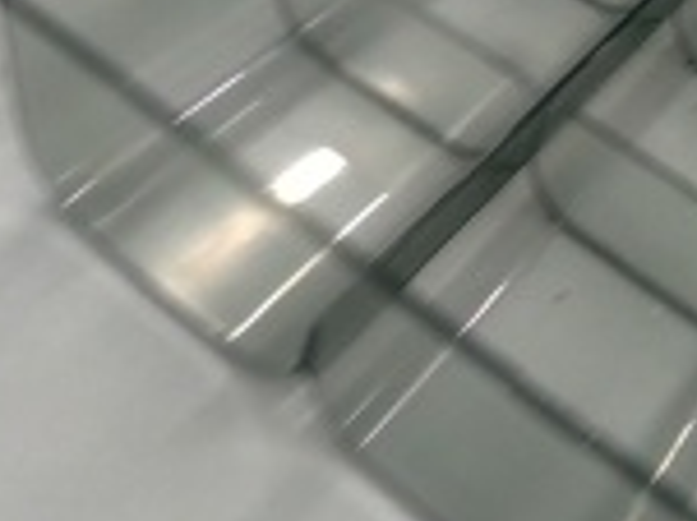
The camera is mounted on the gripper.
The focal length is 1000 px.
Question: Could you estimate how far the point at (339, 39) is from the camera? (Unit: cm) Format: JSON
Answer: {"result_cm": 19.8}

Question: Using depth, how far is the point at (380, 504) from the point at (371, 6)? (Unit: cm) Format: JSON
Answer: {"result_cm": 10.4}

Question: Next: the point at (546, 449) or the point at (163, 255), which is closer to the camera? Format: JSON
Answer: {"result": "point at (546, 449)"}

